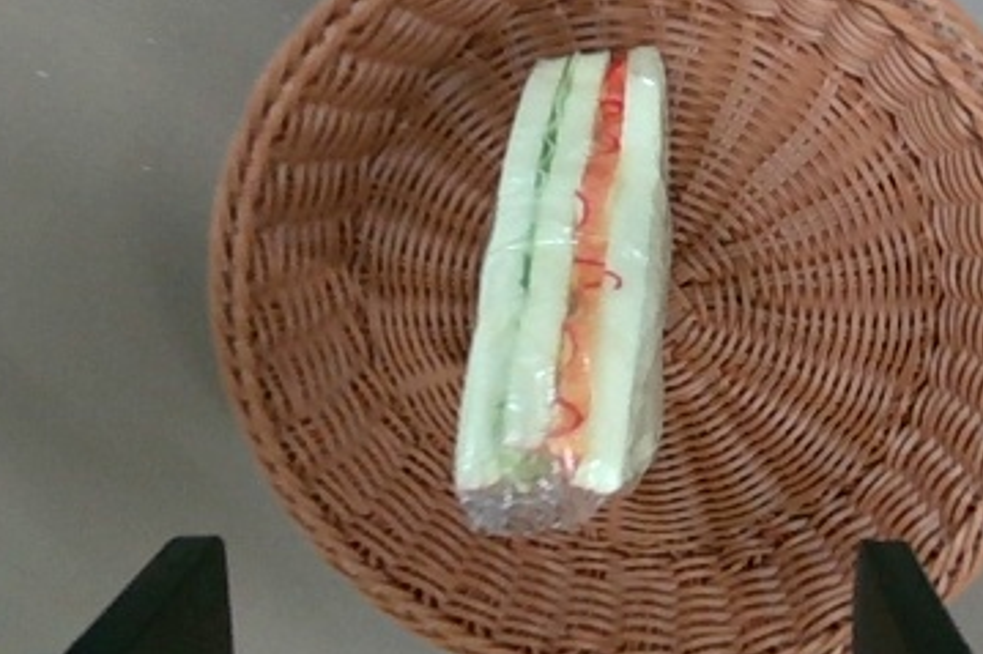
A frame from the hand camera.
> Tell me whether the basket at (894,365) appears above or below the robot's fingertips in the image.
above
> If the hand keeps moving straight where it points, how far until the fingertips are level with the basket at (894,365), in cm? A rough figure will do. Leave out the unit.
22
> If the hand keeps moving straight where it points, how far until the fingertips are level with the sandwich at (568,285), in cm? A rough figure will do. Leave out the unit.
15
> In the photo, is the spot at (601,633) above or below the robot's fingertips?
below
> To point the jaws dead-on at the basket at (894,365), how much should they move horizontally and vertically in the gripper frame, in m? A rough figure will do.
0.11 to the right and 0.04 down
